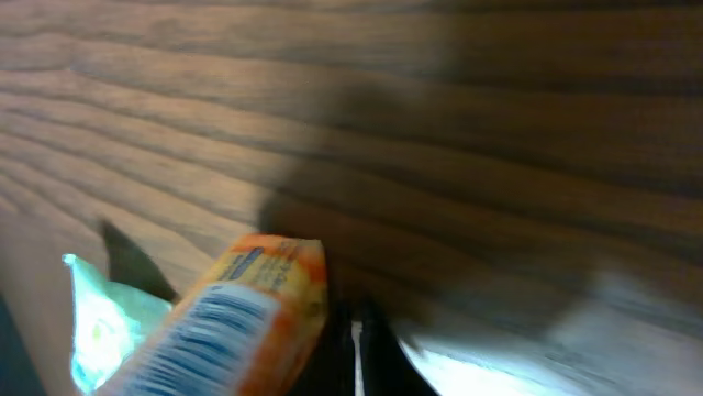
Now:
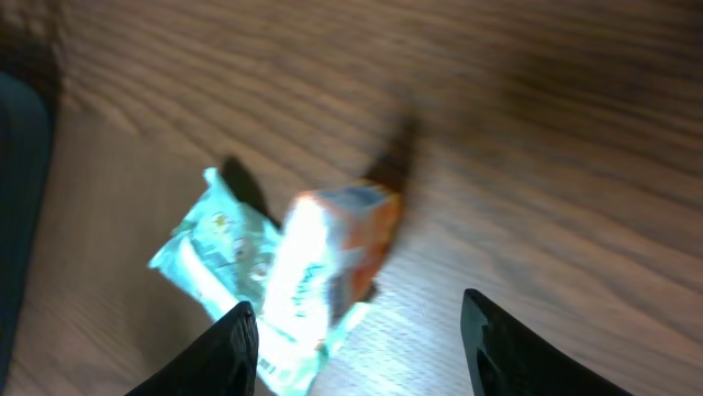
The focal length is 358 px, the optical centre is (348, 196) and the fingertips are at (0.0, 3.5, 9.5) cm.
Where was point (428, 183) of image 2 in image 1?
[355, 210]
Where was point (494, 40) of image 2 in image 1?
out of view
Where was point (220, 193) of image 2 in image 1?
[87, 286]
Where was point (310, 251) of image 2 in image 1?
out of view
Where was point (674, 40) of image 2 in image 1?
out of view
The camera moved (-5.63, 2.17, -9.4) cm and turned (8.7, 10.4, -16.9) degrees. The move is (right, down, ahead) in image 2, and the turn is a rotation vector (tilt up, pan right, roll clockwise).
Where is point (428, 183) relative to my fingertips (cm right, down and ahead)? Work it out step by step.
Match in image 1: (355, 210)
Lens distortion: small
Without the rotation = (355, 210) rotated by (-8.7, -10.4, 16.9) degrees = (277, 257)
Parallax in x = 277 - 428 = -151 px
Pixels from centre = 277 - 348 = -71 px
Depth = (focal length · move right - pixels from centre · move ahead) / parallax = (358 · (-5.63) - (-71) · (-9.4)) / (-151) = (-2015.54 - 667.4) / (-151) = -2682.94 / (-151) = 17.8 cm
Right of the camera = (x - centre x) · depth / focal length = (428 - 348) · 17.8 / 358 = 4.0 cm
Down from the camera = (y - centre y) · depth / focal length = (183 - 196) · 17.8 / 358 = -0.6 cm
From the fingertips = (right, down, depth) - fingertips = (4.0, -0.6, 17.8) - (0.0, 3.5, 9.5) = (4.0, -4.1, 8.3) cm
Would the fingertips close on that exact spot? no
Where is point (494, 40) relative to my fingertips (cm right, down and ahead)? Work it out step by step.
Match in image 1: out of view, so can't triangulate
Depth by eye ≈ 16.2 cm
Right of the camera = (x - centre x) · depth / focal length = (494 - 348) · 16.2 / 358 = 6.6 cm
Down from the camera = (y - centre y) · depth / focal length = (40 - 196) · 16.2 / 358 = -7.1 cm
From the fingertips = (right, down, depth) - fingertips = (6.6, -7.1, 16.2) - (0.0, 3.5, 9.5) = (6.6, -10.6, 6.7) cm
Would the fingertips close on that exact spot? no
